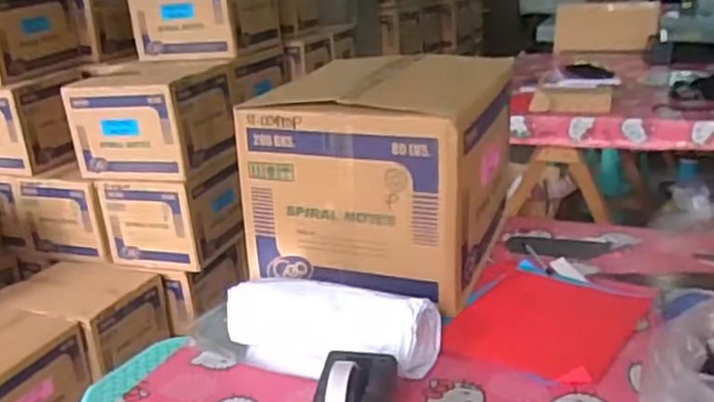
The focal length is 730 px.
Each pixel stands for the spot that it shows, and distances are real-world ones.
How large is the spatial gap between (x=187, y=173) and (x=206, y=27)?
0.64 metres

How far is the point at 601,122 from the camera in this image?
87.04 inches

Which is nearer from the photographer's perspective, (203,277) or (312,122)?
(312,122)

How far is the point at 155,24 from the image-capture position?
110.05 inches

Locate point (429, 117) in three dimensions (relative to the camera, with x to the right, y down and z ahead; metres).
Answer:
(0.095, -0.110, 0.969)

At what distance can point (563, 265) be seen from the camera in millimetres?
1194

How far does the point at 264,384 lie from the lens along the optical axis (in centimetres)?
91.1

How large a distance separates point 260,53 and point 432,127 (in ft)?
6.55

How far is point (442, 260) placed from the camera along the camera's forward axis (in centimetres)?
101.2

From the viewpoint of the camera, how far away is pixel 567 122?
2.25 metres

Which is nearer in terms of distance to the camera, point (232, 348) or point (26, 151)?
point (232, 348)

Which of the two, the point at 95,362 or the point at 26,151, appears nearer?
the point at 95,362

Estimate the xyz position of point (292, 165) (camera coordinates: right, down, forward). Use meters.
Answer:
(-0.094, -0.051, 1.051)

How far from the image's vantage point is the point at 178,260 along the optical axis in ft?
7.89

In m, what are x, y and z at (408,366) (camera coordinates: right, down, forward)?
(0.062, 0.200, 0.876)

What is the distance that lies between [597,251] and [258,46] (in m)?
1.90

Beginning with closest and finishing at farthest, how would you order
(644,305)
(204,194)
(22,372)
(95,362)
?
(644,305) → (22,372) → (95,362) → (204,194)

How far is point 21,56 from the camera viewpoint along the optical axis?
2656 mm

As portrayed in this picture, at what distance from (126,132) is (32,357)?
2.646 feet

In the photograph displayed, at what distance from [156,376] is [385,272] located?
0.35 m

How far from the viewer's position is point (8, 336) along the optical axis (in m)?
2.05

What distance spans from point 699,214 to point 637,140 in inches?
15.21

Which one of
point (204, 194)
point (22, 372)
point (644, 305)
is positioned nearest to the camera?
point (644, 305)
